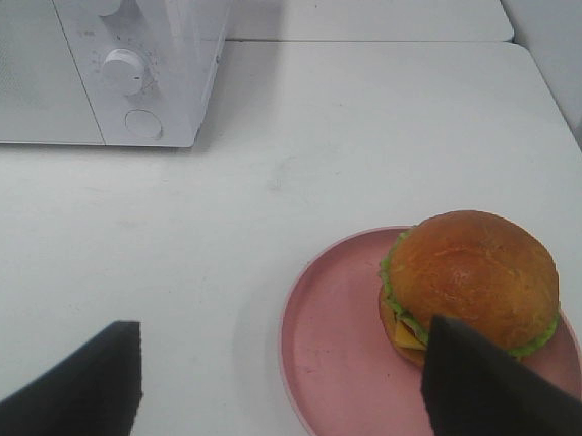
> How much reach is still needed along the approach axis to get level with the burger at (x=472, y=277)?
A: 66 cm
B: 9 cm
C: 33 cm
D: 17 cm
D
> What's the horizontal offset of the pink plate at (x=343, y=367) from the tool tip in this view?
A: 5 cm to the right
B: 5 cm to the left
A
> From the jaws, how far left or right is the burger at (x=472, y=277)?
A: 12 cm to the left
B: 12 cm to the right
B
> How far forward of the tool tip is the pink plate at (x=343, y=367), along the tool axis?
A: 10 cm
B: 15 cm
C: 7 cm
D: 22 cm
D
